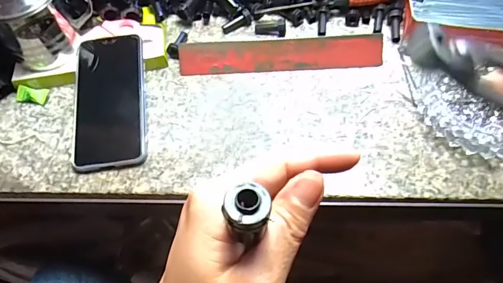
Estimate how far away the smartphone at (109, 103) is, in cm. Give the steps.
Edge pixels: (108, 37), (108, 167)
Physical size across the line of sight ≈ 14.0 cm
Apparent size = 167 − 37 = 130 px
Focal length ≈ 380 px
Distance = focal length × physical size / apparent size = 380 × 14.0 / 130 = 40.9 cm
